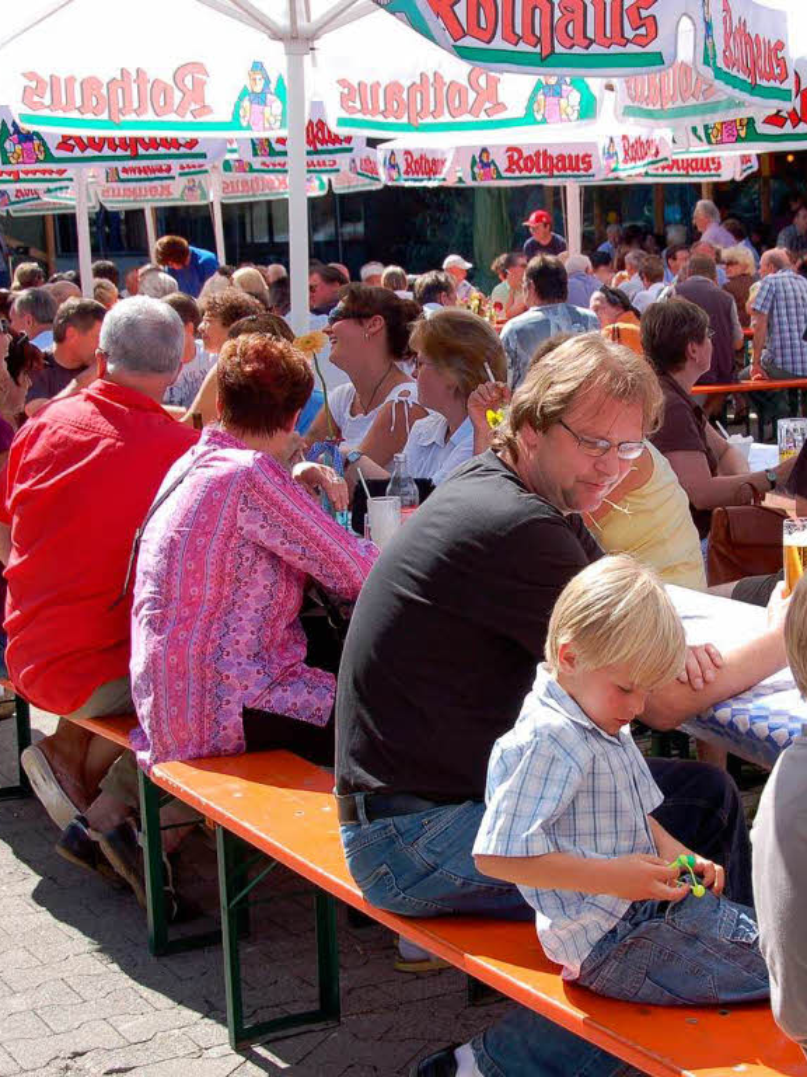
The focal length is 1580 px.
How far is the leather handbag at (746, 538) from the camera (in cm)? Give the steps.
Edges: (728, 506), (728, 584)
Actual span ≈ 25.1 cm
Span in pixels = 584 - 506 = 78 px
Depth = focal length × actual span / span in pixels = 1580 × 25.1 / 78 = 508.4 cm
